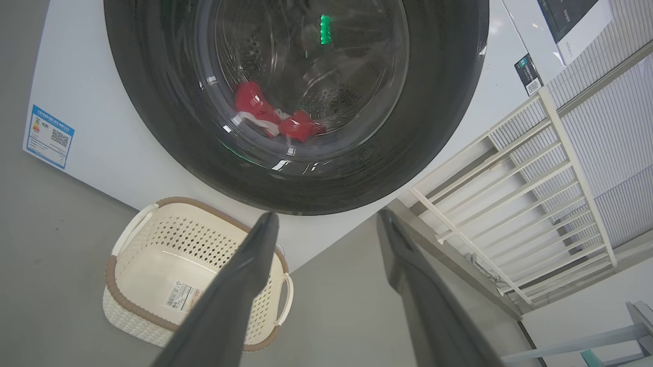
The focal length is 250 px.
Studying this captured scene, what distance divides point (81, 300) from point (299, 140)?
0.437 meters

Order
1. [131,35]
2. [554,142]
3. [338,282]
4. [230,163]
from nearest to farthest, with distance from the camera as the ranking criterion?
[131,35] < [230,163] < [338,282] < [554,142]

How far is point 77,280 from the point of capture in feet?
1.246

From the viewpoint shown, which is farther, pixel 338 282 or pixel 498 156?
pixel 498 156

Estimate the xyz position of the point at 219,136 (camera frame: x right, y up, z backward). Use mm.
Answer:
(-173, 68, -396)

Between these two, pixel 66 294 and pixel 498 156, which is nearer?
pixel 66 294

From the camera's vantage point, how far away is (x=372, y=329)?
817 millimetres

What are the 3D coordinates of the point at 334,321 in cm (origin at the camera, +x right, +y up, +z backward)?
(2.1, -41.5, -71.6)

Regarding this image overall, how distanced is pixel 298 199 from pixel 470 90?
307 mm

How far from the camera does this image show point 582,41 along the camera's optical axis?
348mm

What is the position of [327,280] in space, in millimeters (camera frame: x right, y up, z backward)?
(1, -333, -815)

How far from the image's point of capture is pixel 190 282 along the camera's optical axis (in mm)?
502

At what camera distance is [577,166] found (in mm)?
1366

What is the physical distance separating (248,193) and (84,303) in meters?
0.303

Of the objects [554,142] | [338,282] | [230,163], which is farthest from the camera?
[554,142]

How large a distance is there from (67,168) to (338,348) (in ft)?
2.435

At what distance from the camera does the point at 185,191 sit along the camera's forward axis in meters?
0.474

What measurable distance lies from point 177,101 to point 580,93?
1.773 metres

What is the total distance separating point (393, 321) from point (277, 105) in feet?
2.908

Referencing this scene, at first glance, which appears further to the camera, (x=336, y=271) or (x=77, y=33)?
(x=336, y=271)

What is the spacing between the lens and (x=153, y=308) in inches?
16.91

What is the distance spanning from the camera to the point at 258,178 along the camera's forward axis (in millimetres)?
422

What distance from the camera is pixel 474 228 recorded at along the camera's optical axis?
1655mm
